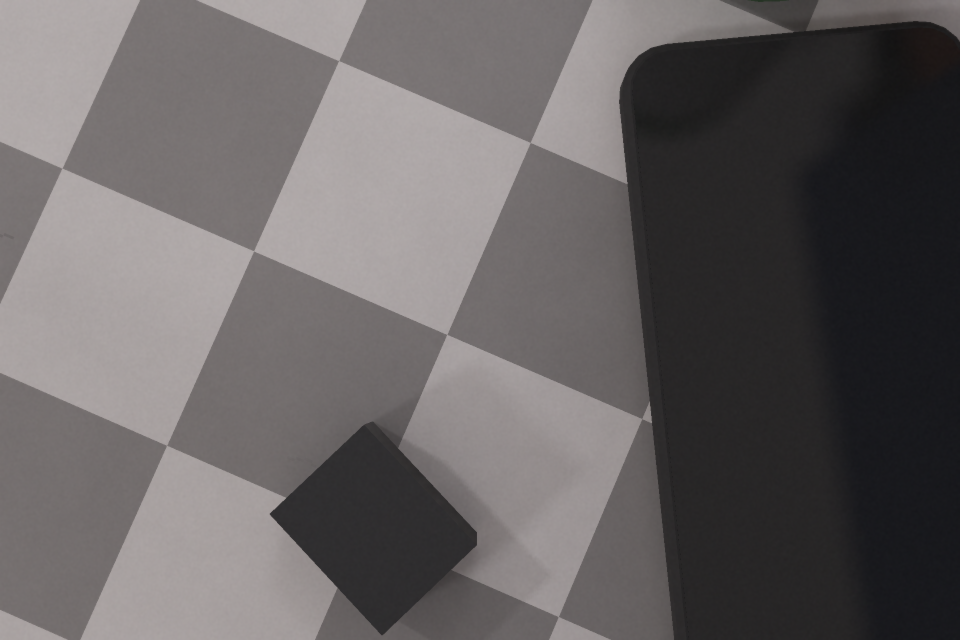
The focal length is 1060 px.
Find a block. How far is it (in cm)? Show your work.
Location: (376, 527)
Endpoints: (320, 467), (432, 587)
Apparent size = √((432 - 320)² + (587 - 467)²) = 164 px
Actual size ≈ 3.3 cm
Depth = focal length × actual size / apparent size = 1060 × 3.3 / 164 = 21.3 cm
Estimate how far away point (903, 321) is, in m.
0.222
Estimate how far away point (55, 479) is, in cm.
22.8
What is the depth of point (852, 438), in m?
0.220
